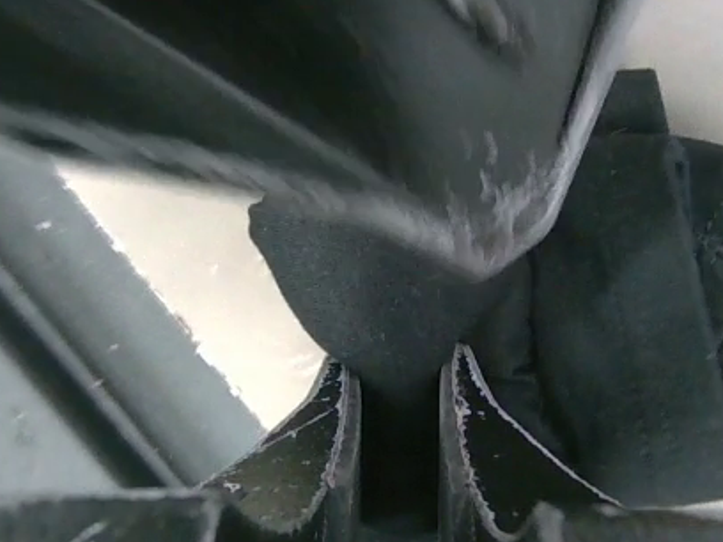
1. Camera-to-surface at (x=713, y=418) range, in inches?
5
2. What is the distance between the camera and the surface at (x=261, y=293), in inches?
7
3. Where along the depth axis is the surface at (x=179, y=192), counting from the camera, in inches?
7
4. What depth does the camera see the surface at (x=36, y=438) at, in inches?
7
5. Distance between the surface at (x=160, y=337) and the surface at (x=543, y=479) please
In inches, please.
5
